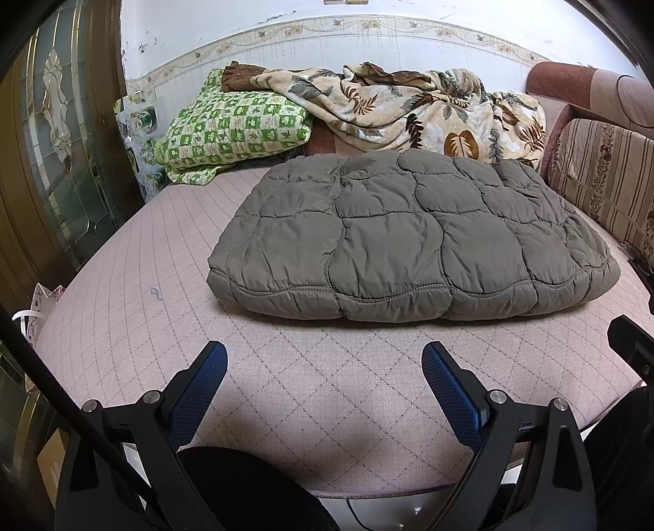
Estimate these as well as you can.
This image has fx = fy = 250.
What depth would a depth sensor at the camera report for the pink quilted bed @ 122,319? About 267 millimetres.
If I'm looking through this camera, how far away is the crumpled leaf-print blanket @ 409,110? About 590 millimetres.
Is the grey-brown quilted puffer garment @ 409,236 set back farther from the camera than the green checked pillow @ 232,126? No.
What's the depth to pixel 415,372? About 202 millimetres.
